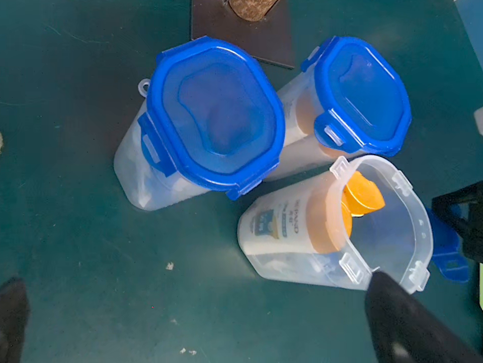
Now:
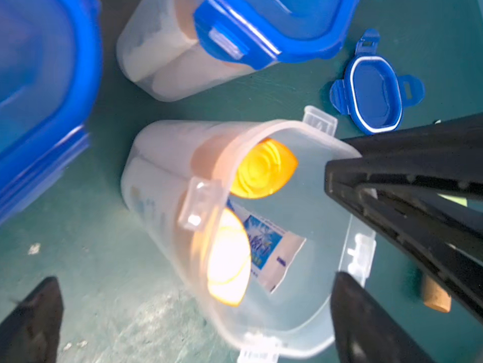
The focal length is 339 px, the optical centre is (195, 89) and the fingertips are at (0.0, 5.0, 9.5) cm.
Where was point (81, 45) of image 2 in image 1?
[277, 123]
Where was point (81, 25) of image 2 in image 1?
[277, 114]
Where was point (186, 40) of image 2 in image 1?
[301, 133]
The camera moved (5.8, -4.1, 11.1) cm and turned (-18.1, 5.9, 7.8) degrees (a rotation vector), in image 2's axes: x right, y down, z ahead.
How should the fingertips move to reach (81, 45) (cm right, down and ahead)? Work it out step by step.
In image 1: (277, 123)
Lens distortion: small
With the camera's turn undone = (277, 123) rotated by (18.1, -5.9, -7.8) degrees = (239, 6)
Disparity in x = 239 - 81 = 158 px
Pixels from centre = 239 - 195 = 44 px
Depth = (focal length * move right - pixels from centre * move ahead) / disparity = (339 * 5.8 - 44 * 11.1) / 158 = (1966.2 - 488.4) / 158 = 1477.8 / 158 = 9.4 cm
Right of the camera = (x - centre x) * depth / focal length = (81 - 195) * 9.4 / 339 = -3.2 cm
Down from the camera = (y - centre y) * depth / focal length = (45 - 89) * 9.4 / 339 = -1.2 cm
Offset = (right, down, depth) - fingertips = (-3.2, -1.2, 9.4) - (0.0, 5.0, 9.5) = (-3.2, -6.2, -0.1) cm
Would the fingertips close on that exact spot? no
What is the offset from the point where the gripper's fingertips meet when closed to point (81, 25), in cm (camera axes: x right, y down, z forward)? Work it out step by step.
In image 1: (277, 114)
Lens distortion: small
With the camera's turn undone = (277, 114) rotated by (18.1, -5.9, -7.8) degrees = (238, -3)
Disparity in x = 238 - 81 = 157 px
Pixels from centre = 238 - 195 = 43 px
Depth = (focal length * move right - pixels from centre * move ahead) / disparity = (339 * 5.8 - 43 * 11.1) / 157 = (1966.2 - 477.3) / 157 = 1488.9 / 157 = 9.5 cm
Right of the camera = (x - centre x) * depth / focal length = (81 - 195) * 9.5 / 339 = -3.2 cm
Down from the camera = (y - centre y) * depth / focal length = (25 - 89) * 9.5 / 339 = -1.8 cm
Offset = (right, down, depth) - fingertips = (-3.2, -1.8, 9.5) - (0.0, 5.0, 9.5) = (-3.2, -6.8, 0.0) cm
Would the fingertips close on that exact spot? no
